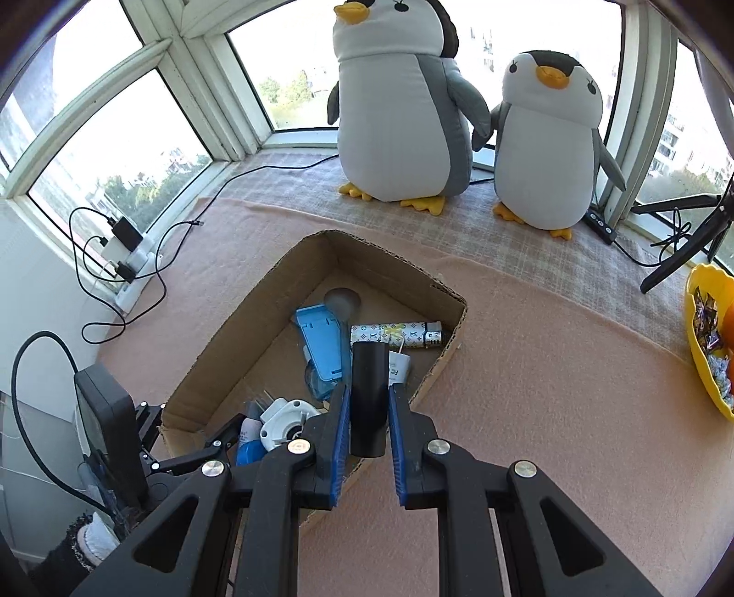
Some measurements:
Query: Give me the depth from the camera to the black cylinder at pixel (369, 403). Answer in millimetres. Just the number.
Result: 121
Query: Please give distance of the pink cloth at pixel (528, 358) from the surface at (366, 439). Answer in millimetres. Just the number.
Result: 183
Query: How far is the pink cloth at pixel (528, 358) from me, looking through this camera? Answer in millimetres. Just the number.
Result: 227
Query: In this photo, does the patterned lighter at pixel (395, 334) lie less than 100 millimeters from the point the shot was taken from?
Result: no
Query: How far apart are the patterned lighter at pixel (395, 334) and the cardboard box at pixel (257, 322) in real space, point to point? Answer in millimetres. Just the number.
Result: 134
